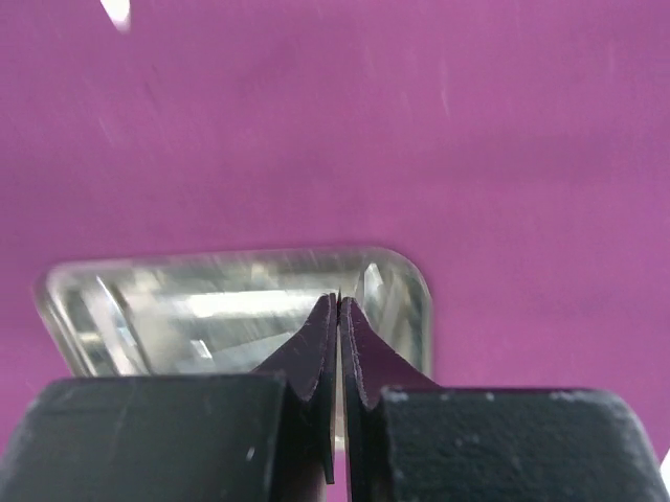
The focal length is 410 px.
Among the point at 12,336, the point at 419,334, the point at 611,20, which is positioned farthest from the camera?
the point at 12,336

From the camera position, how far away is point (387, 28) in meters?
0.180

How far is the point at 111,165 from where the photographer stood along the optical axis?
21.8cm

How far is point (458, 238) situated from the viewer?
0.225m

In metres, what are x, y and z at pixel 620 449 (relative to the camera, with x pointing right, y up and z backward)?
(0.021, -0.014, -0.030)

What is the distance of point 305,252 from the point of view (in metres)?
0.235

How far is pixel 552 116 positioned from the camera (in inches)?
7.60

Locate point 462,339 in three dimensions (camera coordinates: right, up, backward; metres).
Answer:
(0.075, -0.052, -0.259)

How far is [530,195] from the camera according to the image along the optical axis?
211 millimetres

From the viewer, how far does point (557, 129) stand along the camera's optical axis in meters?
0.195

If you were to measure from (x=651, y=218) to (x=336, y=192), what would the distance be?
6.52 inches

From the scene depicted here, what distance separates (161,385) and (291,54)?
18.6cm

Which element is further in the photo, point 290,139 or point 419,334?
point 419,334

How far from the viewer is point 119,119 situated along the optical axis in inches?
8.13

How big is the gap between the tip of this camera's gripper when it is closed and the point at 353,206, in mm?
84

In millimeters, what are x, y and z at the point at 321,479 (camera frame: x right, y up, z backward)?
(-4, -37, -69)

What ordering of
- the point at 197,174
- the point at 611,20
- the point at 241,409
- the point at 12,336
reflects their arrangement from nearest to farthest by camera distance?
the point at 241,409 < the point at 611,20 < the point at 197,174 < the point at 12,336

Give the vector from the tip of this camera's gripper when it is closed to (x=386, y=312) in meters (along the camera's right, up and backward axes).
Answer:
(0.028, -0.015, -0.101)

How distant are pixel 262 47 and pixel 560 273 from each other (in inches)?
7.73

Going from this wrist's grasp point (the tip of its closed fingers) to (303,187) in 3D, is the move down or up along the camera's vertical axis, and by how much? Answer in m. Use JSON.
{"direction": "up", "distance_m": 0.055}

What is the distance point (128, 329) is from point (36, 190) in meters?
0.101

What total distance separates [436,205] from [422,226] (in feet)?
0.044

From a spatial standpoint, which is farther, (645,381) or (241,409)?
(645,381)

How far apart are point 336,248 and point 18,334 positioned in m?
0.234

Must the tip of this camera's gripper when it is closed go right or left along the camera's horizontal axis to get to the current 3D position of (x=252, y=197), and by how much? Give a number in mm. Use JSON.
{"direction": "left", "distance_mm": 47}

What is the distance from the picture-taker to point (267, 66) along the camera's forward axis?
191 millimetres
